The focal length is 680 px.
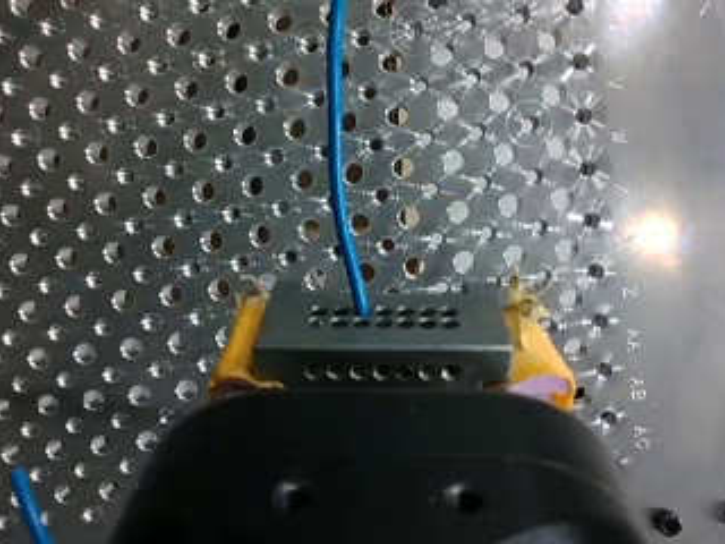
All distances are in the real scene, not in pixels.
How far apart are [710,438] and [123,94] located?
0.270 m

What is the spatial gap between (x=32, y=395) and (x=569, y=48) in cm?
25.8

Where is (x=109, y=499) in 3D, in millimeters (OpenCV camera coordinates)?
(-107, 97, 292)

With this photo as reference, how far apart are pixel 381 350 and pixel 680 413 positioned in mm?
207

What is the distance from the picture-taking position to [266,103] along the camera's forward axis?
0.269 m

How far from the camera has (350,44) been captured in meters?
0.262

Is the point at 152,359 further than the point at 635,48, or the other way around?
the point at 152,359

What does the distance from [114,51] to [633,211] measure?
211mm

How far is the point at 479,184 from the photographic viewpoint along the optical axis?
0.866ft

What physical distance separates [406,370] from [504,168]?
17.0 cm

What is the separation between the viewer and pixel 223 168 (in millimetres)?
274

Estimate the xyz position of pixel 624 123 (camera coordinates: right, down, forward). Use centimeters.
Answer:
(10.0, -5.7, 25.7)

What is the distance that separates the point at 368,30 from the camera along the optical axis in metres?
0.261

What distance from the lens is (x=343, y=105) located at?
265 millimetres

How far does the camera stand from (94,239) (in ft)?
0.916

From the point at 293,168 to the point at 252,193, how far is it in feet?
0.066

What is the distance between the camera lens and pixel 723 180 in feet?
0.842

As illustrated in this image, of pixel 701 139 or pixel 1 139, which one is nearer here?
pixel 701 139

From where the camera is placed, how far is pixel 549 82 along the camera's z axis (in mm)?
258

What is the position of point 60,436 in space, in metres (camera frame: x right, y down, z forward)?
(-0.128, 0.069, 0.291)
